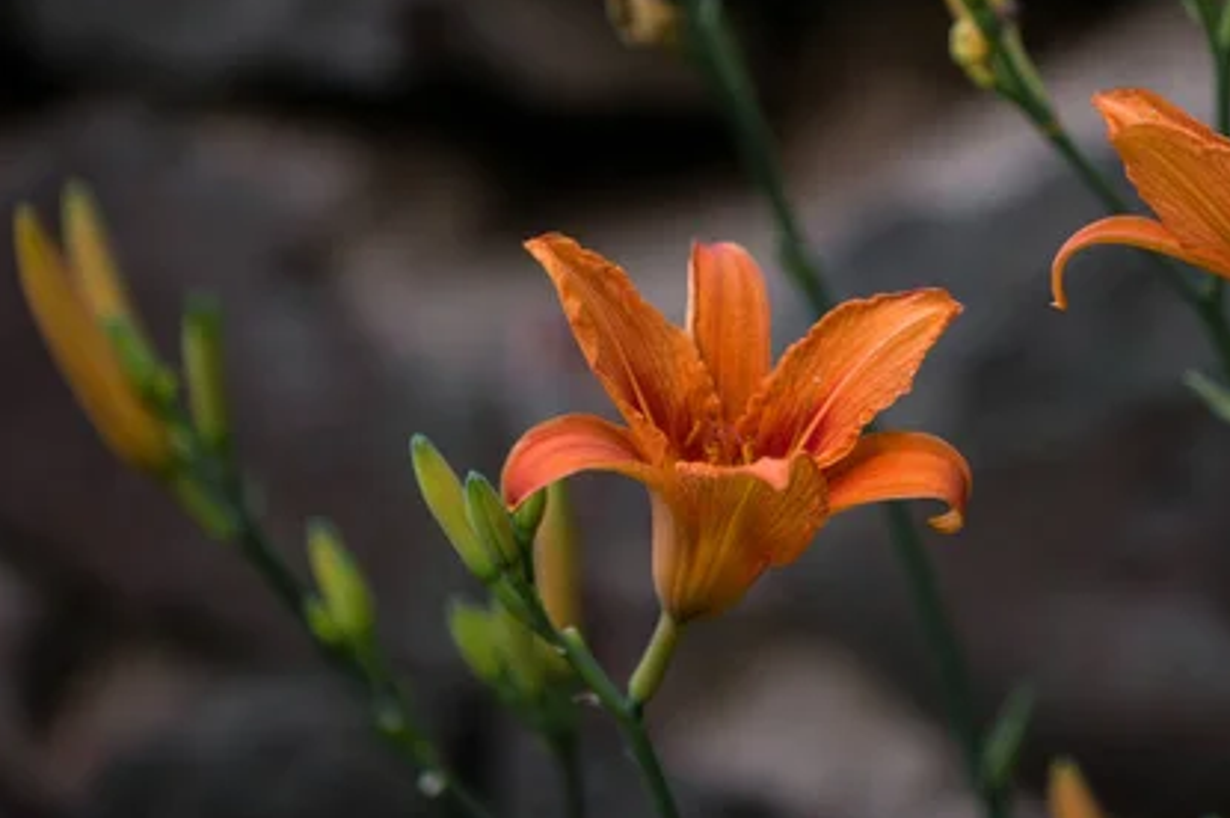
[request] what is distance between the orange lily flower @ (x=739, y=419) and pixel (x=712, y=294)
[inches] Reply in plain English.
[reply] Going straight from the orange lily flower @ (x=739, y=419) to pixel (x=712, y=294) covers 1.2 in.
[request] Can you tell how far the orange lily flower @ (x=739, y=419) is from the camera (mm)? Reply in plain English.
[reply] The orange lily flower @ (x=739, y=419) lies at roughly 751 mm from the camera.
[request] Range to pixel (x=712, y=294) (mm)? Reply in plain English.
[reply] The estimated depth of pixel (x=712, y=294) from the camera is 750 mm.
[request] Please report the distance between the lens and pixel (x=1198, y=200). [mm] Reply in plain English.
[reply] The distance between the lens and pixel (x=1198, y=200) is 712 mm.
